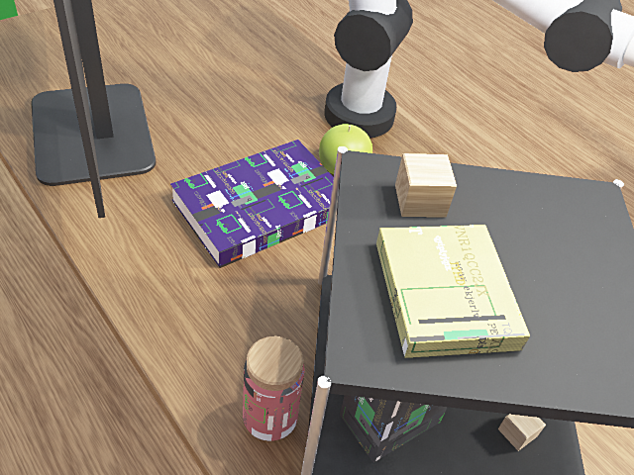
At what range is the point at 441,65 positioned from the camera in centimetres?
243.0

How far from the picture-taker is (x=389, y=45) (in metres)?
0.978

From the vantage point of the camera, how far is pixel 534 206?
70.3 cm

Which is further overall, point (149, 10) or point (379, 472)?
point (149, 10)

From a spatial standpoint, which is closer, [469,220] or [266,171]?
[469,220]

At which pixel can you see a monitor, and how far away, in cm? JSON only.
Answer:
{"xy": [59, 120], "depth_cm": 106.0}

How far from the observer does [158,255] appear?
90.8cm

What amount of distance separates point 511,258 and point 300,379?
0.781 ft

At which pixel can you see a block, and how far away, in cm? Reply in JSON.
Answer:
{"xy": [521, 429], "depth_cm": 73.1}

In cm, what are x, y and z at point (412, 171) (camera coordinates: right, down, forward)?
(9.1, -6.3, 65.3)

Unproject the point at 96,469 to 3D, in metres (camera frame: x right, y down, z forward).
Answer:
(-0.434, 0.457, 1.345)

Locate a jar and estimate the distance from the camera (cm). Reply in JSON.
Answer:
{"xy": [272, 388], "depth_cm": 66.3}

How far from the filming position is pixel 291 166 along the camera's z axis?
1004mm

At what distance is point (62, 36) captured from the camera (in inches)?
24.59

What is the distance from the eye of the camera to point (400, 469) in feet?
2.367

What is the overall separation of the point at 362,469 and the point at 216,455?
156 mm

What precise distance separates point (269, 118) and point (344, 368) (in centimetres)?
65.8

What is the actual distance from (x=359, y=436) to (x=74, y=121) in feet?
2.182

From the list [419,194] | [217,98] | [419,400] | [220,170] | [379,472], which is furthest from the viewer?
[217,98]

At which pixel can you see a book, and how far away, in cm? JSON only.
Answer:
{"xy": [256, 201], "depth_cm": 94.8}

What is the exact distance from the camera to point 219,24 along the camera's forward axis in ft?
4.285
